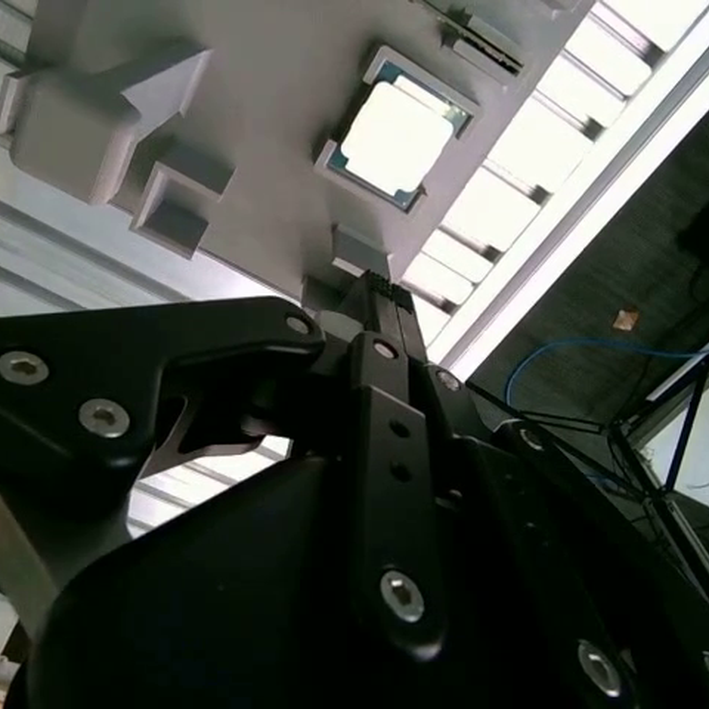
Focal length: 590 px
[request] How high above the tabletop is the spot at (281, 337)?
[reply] The spot at (281, 337) is 20.8 cm above the tabletop.
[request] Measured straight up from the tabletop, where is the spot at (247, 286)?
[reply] The spot at (247, 286) is 0.0 cm above the tabletop.
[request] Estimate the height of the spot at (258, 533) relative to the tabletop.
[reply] Measured up from the tabletop, the spot at (258, 533) is at 25.4 cm.
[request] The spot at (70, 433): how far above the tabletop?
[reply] Measured up from the tabletop, the spot at (70, 433) is at 24.9 cm.
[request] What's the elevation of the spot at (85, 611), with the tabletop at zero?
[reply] Measured up from the tabletop, the spot at (85, 611) is at 27.0 cm.
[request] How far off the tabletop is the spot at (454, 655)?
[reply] Measured up from the tabletop, the spot at (454, 655) is at 26.6 cm.
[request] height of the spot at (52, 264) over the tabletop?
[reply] Measured up from the tabletop, the spot at (52, 264) is at 0.0 cm.
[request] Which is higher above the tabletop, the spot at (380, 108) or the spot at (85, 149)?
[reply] The one that's higher is the spot at (85, 149).
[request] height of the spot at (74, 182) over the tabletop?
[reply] Relative to the tabletop, the height of the spot at (74, 182) is 14.1 cm.
